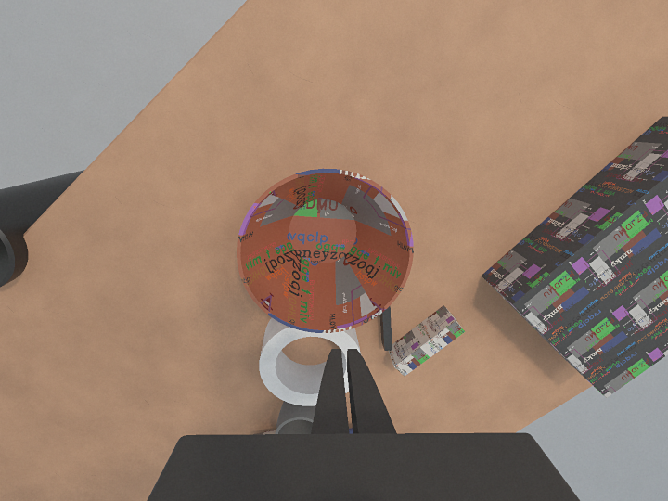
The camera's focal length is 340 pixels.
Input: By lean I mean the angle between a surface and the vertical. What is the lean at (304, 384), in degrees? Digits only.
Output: 0
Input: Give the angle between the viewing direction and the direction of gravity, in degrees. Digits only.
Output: 22
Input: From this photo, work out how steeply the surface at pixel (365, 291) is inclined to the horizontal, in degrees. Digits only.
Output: 63
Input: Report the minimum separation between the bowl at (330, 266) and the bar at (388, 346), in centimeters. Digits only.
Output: 4.4
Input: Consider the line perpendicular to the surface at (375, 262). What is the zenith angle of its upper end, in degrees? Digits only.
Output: 61
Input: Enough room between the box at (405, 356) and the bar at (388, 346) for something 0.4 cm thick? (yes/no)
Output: Yes.
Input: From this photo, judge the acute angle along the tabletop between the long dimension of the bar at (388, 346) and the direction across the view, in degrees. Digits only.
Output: 84
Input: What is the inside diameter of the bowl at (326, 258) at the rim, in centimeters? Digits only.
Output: 14.5
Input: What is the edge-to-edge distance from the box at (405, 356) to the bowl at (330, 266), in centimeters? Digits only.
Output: 9.7
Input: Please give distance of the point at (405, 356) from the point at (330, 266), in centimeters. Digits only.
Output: 13.5
